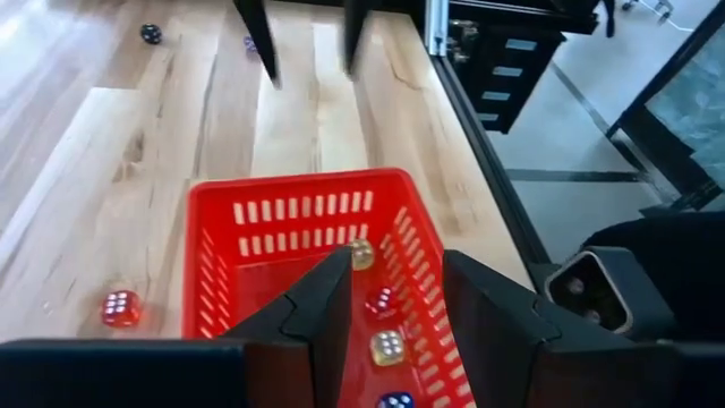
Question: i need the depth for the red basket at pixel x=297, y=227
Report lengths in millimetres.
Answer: 210

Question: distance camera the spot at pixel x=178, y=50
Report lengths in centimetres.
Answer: 35.4

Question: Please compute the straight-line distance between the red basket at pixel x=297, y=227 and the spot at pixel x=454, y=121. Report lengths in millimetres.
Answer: 206

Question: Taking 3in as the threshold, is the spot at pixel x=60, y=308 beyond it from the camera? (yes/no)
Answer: Yes

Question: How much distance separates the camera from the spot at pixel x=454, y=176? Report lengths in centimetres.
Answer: 29.7

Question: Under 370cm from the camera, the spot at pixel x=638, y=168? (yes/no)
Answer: Yes

